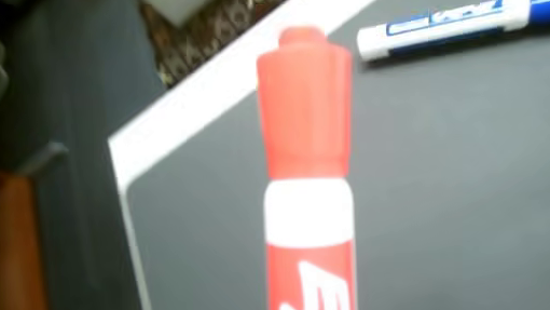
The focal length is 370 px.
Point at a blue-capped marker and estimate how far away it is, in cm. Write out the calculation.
Pixel: (472, 10)
Edge pixels: (471, 5), (477, 35)
Size in the image = √((477 − 471)² + (35 − 5)²) = 31 px
True size ≈ 1.8 cm
Distance = focal length × true size ÷ size in the image = 370 × 1.8 ÷ 31 = 21.5 cm
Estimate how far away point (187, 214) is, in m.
0.294
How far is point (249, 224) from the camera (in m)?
0.264
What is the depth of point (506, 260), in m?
0.187
